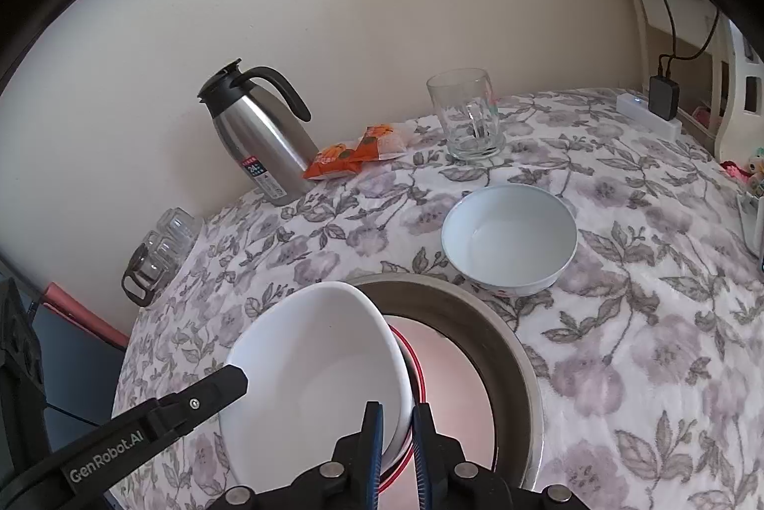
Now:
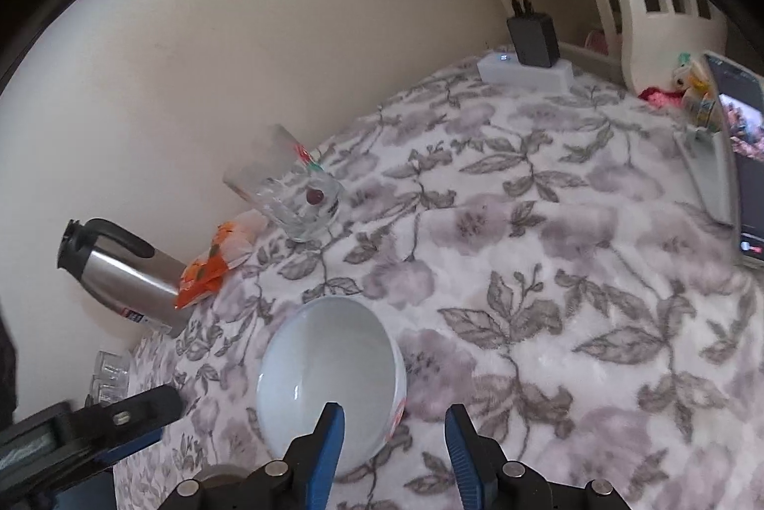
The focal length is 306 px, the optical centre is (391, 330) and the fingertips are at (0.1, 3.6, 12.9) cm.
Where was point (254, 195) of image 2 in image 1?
[442, 110]
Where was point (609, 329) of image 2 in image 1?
[680, 274]
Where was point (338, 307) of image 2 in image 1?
[533, 194]
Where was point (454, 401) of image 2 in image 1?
[587, 282]
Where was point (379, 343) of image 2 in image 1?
[565, 225]
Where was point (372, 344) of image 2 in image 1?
[558, 224]
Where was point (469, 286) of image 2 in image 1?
[600, 223]
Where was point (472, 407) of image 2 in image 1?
[599, 289]
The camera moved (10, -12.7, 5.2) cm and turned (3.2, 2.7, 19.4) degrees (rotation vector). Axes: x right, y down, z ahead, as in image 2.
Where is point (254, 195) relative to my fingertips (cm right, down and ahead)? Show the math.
In image 1: (442, 110)
Lens distortion: too large to triangulate
Depth ≈ 25.7 cm
Right of the camera ≈ -13.4 cm
Down from the camera ≈ -13.2 cm
From the fingertips = (right, down, depth) - fingertips = (-13.4, -13.2, 25.7) - (0.1, 3.6, 12.9) = (-13.5, -16.8, 12.8) cm
Is that point where the fingertips would close? no
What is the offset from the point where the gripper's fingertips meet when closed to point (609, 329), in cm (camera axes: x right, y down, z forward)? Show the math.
In image 1: (680, 274)
Lens distortion: too large to triangulate
Depth ≈ 15.1 cm
Right of the camera ≈ 13.2 cm
Down from the camera ≈ -0.1 cm
From the fingertips = (right, down, depth) - fingertips = (13.2, -0.1, 15.1) - (0.1, 3.6, 12.9) = (13.1, -3.7, 2.2) cm
Is that point where the fingertips would close? no
